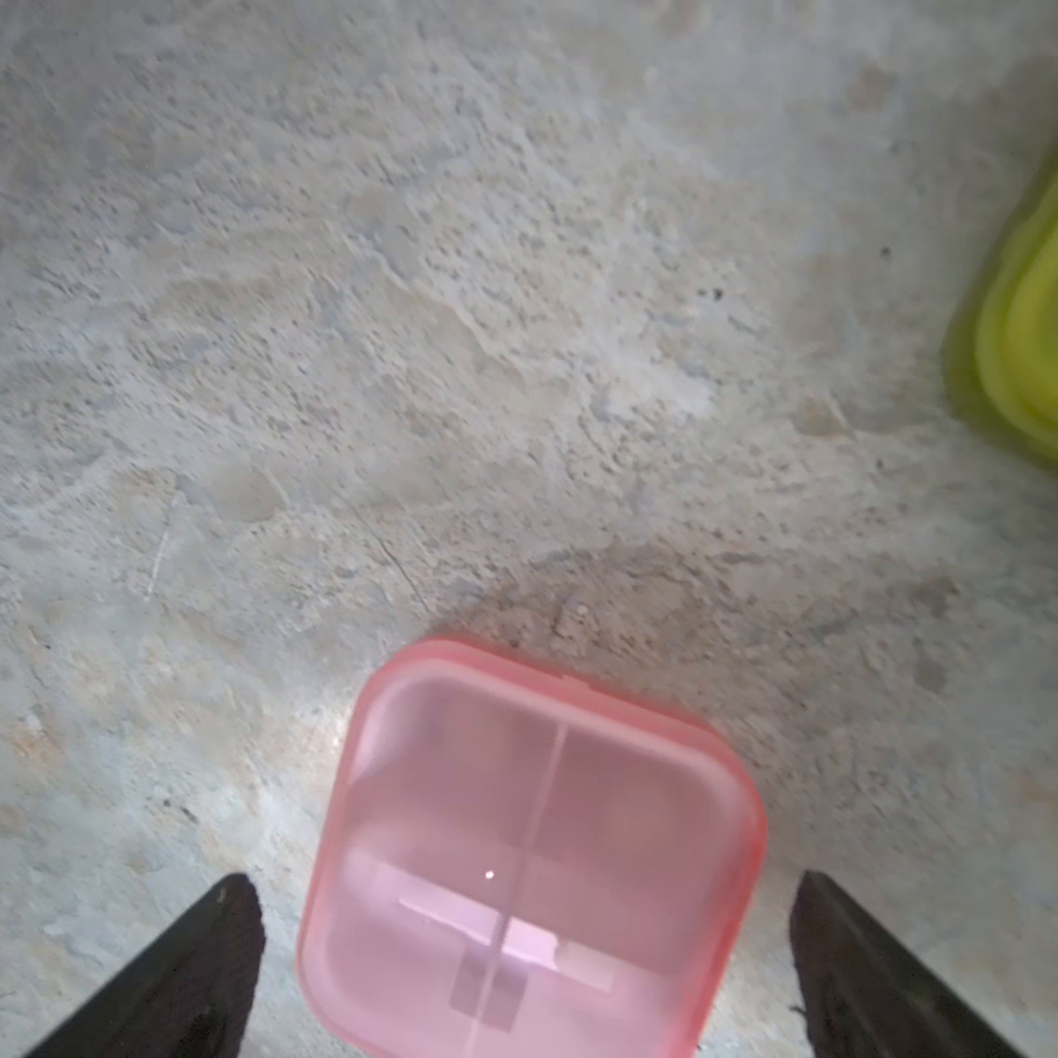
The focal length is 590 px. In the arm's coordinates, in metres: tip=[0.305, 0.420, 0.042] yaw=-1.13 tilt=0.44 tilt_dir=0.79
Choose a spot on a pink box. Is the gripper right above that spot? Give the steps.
Pink box: pixel (544, 846)
Where the gripper would land: (539, 822)
Gap right in the picture ≈ 0.001 m
Gap up in the picture ≈ -0.005 m
Picture right, in the arm's axes = (cos(yaw), sin(yaw)) = (cos(-1.13), sin(-1.13)) = (0.427, -0.904)
Picture up, in the arm's axes = (-sin(yaw), cos(yaw)) = (0.904, 0.427)
Move = gap right · picture right + gap up · picture up = 0.001 · (0.427, -0.904) + (-0.005) · (0.904, 0.427) = (-0.004, -0.003) m
Goal = tip + move = (0.305, 0.420) + (-0.004, -0.003) = (0.301, 0.417) m
Length of the move = √((-0.004)² + (-0.003)²) = 0.005 m
Lined up (within 0.02 m)? 0.005 < 0.02, so yes
